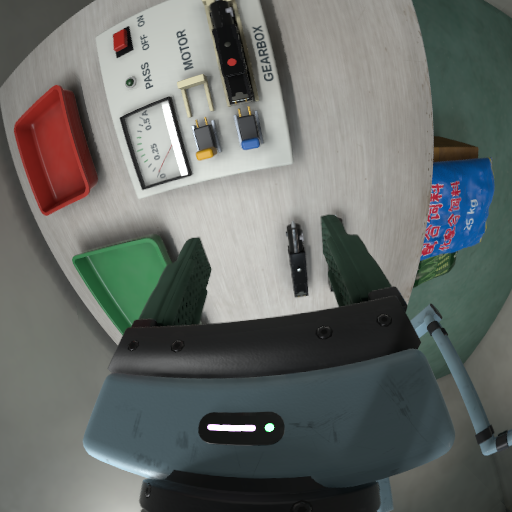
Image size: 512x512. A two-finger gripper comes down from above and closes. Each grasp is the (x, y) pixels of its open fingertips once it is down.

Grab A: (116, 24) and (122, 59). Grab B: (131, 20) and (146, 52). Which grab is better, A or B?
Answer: A

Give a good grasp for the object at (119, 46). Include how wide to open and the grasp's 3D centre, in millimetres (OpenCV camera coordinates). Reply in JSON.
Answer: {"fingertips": [[108, 47], [136, 33]], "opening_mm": 39, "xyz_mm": [-153, -246, 149]}

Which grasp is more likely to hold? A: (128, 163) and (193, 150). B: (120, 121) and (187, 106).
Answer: A

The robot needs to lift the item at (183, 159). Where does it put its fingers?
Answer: [[125, 151], [186, 128]]

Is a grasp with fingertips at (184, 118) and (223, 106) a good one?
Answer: No

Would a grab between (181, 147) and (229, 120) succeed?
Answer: Yes

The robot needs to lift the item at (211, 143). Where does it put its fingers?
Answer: [[188, 141], [224, 132]]

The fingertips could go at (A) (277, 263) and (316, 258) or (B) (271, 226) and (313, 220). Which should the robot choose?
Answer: A

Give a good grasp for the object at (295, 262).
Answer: [[282, 261], [311, 256]]

